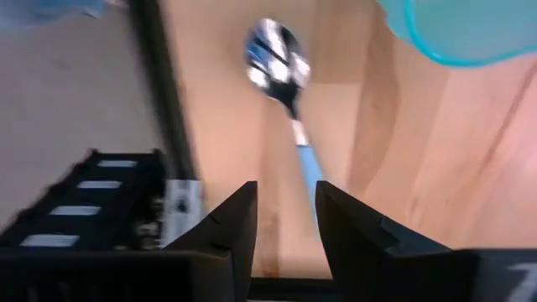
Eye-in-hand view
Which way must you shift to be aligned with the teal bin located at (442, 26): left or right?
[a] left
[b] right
b
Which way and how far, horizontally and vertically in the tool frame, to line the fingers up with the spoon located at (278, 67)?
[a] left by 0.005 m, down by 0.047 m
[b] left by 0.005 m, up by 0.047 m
b
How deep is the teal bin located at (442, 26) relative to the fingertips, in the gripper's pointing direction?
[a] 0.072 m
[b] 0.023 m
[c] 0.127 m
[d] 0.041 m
d
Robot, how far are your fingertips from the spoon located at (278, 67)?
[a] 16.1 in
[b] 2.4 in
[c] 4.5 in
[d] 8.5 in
b
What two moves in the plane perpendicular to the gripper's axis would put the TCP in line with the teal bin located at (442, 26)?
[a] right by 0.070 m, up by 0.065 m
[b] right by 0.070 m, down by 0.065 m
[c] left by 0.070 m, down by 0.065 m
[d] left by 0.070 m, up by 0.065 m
a
